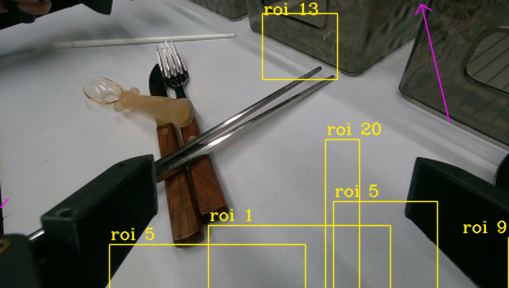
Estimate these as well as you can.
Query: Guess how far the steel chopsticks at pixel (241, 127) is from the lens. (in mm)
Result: About 190 mm.
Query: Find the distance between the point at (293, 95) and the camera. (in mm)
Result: About 213 mm.
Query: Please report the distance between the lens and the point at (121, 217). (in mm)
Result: About 70 mm.
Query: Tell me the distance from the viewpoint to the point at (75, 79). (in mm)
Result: About 284 mm.
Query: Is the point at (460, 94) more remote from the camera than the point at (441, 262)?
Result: Yep.
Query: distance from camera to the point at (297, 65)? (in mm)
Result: About 239 mm.
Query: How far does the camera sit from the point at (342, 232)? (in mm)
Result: About 134 mm.
